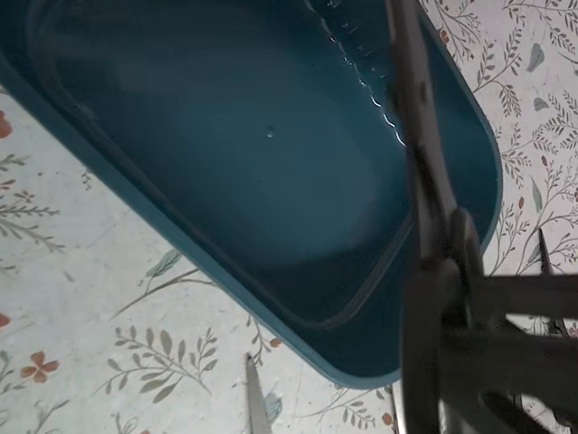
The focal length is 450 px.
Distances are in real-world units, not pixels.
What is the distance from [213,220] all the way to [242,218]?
1.4cm

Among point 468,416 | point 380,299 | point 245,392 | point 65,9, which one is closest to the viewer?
point 468,416

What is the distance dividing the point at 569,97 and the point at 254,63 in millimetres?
299

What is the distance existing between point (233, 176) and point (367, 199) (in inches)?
3.20

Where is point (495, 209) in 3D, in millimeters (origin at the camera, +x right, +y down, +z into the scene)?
(124, -4, 254)

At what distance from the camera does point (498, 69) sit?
0.327m

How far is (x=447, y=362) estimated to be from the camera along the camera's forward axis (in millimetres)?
99

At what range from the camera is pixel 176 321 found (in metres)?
0.242

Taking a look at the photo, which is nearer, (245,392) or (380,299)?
(245,392)

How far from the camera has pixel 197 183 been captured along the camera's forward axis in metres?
0.240

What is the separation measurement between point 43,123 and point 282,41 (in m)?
0.130

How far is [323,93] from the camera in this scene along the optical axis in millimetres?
264

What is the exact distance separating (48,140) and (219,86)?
0.249 ft

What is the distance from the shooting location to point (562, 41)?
1.187ft

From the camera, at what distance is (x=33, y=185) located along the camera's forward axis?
0.219 m

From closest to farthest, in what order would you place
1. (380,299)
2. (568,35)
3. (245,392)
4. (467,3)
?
(245,392)
(380,299)
(467,3)
(568,35)

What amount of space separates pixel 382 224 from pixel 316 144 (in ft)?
0.206

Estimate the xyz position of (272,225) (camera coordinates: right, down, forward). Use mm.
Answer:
(-7, 4, 254)

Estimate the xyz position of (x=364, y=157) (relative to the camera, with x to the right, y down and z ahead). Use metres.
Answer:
(0.047, -0.034, 0.275)

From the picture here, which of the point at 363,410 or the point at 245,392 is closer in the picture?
the point at 245,392

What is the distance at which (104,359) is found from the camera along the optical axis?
0.230 metres

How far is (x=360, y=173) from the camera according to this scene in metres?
0.273

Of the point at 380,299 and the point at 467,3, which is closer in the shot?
the point at 380,299
